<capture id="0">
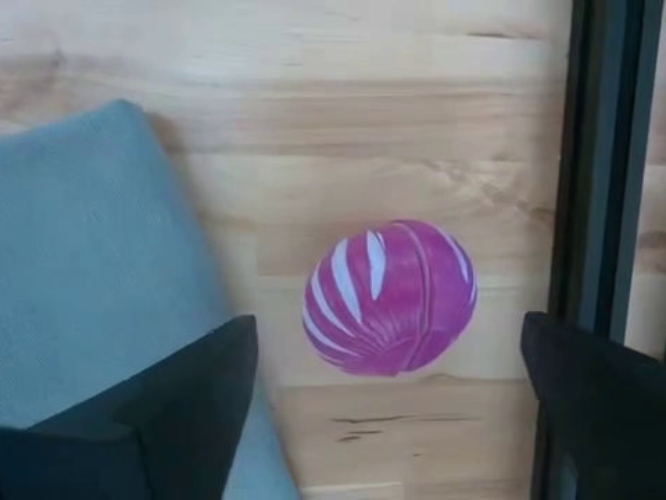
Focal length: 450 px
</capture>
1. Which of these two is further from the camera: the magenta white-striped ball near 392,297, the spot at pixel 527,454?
I think the spot at pixel 527,454.
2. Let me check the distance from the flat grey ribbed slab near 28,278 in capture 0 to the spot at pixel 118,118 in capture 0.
I'd say 2.2 in.
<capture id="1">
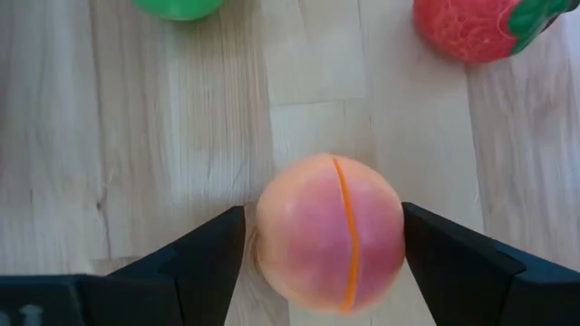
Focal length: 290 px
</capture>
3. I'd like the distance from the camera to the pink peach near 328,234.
I'd estimate 3.8 in.
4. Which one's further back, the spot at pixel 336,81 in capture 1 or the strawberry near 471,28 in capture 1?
That would be the spot at pixel 336,81 in capture 1.
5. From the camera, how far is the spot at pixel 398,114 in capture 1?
I'd estimate 5.2 in.
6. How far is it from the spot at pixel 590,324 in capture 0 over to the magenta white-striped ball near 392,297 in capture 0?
Somewhere around 3.3 in.
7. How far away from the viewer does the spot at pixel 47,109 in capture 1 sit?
It's about 5.3 in away.
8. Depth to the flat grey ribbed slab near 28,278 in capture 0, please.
It's roughly 5.4 in from the lens.
